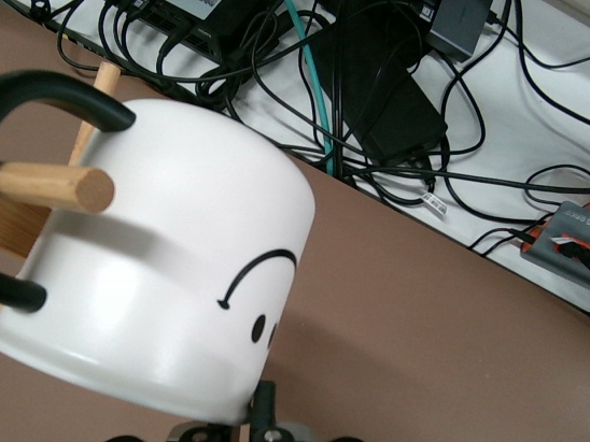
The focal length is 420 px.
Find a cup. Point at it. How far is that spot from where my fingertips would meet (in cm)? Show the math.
Where the fingertips would meet: at (246, 420), depth ≈ 16.4 cm
Cup: at (145, 301), depth ≈ 10.1 cm
Ahead = object depth - fingertip depth = 10.1 - 16.4 = -6.3 cm
Right of the fingertips ≈ -2.0 cm
Down from the fingertips ≈ -5.3 cm
Distance = sqrt(ahead^2 + right^2 + down^2) = sqrt((-6.3)^2 + (-2.0)^2 + (-5.3)^2) = 8.5 cm
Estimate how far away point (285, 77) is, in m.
0.512
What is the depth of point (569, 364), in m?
0.408
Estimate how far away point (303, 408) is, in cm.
39.7
